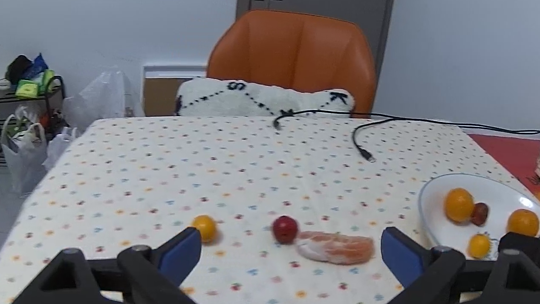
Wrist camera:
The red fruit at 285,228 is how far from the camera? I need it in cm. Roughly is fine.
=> Its depth is about 28 centimetres.
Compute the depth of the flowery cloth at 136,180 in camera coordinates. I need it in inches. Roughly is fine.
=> Roughly 13 inches from the viewpoint.
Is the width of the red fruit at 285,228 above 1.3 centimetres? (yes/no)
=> yes
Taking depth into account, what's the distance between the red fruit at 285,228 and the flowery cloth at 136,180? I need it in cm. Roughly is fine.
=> 19 centimetres
